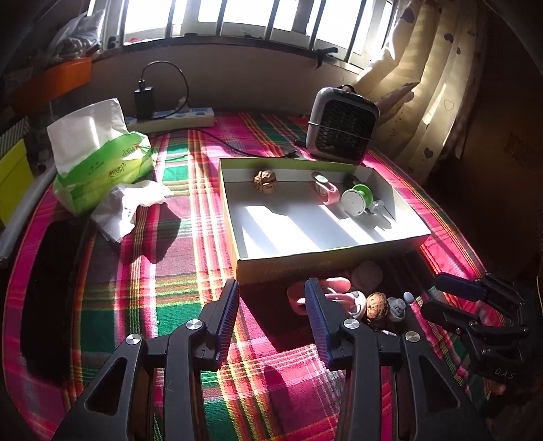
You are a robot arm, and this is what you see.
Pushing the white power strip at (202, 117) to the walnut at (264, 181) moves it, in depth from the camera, closer
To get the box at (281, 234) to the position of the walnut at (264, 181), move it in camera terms 1.8 cm to the left, 6.0 cm up and 2.4 cm forward.
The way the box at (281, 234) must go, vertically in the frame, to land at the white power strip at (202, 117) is up.
